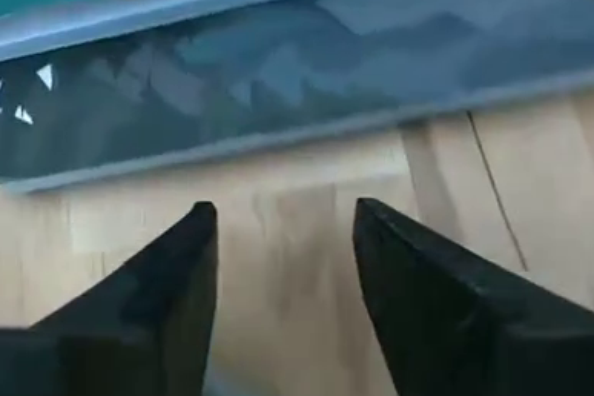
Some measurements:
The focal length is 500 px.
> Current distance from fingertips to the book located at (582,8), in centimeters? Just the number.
8.8
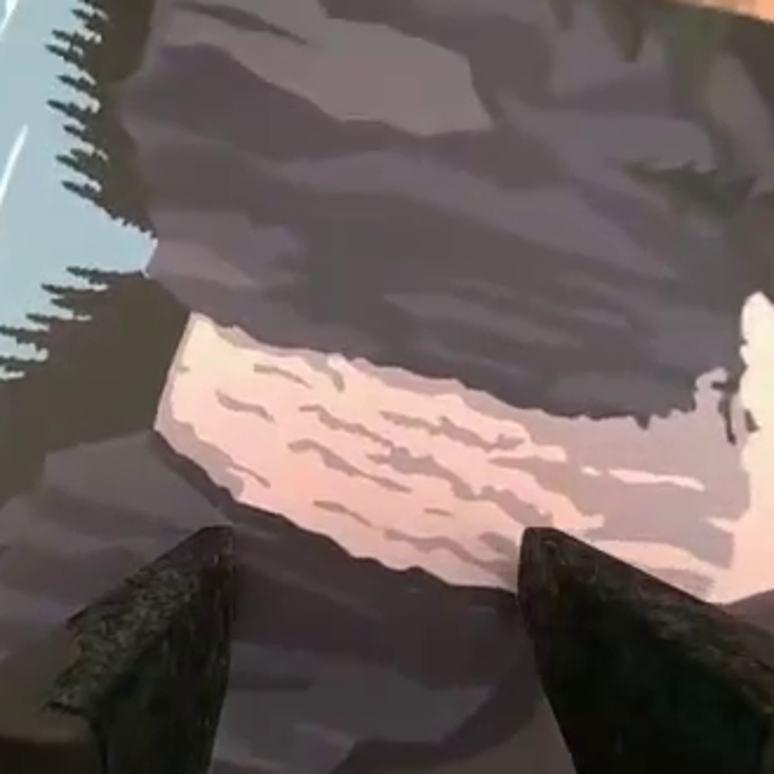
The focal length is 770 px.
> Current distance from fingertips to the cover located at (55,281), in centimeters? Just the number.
6.4
